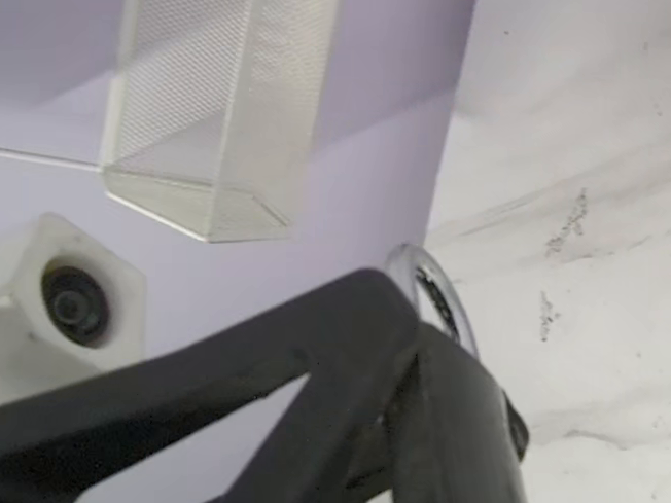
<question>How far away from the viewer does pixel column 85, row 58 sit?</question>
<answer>0.498 meters</answer>
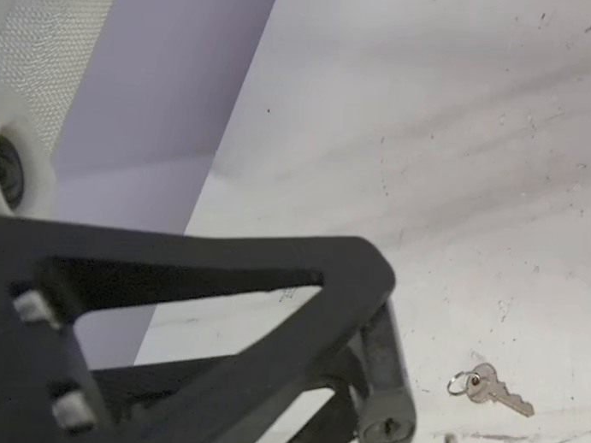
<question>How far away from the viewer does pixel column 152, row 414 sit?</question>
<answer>0.097 meters</answer>
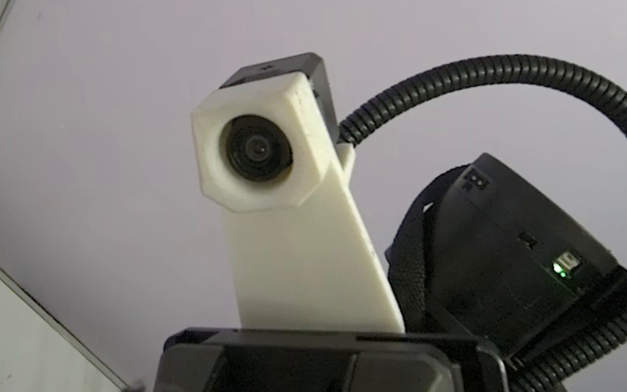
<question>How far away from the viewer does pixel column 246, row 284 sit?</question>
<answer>0.182 meters</answer>
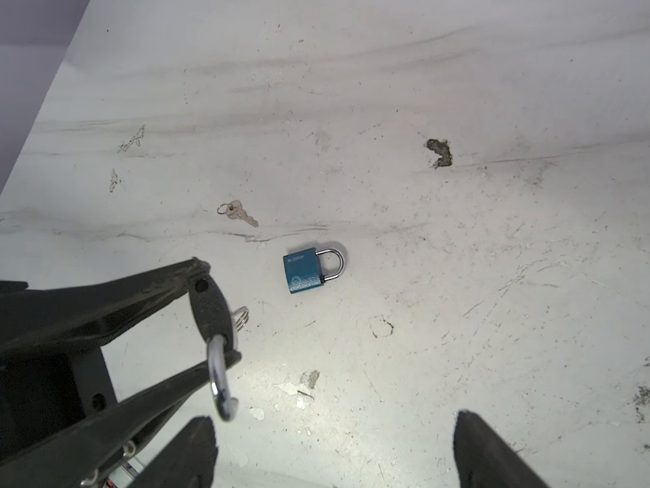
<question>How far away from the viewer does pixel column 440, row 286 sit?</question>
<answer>0.306 meters</answer>
